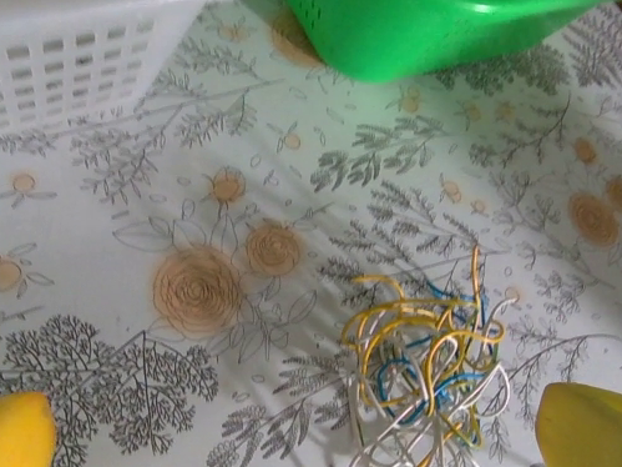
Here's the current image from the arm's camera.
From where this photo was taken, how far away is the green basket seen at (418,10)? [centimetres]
Close to 22.1 centimetres.
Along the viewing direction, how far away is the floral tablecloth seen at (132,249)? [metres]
Somewhere near 0.210 metres.
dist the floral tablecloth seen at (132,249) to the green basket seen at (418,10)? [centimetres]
Estimated: 16.6 centimetres.
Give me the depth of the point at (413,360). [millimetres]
The point at (413,360) sits about 220 millimetres away.
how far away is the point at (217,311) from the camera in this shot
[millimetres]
Estimated at 212 millimetres.
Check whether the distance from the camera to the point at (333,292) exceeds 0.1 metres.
Yes
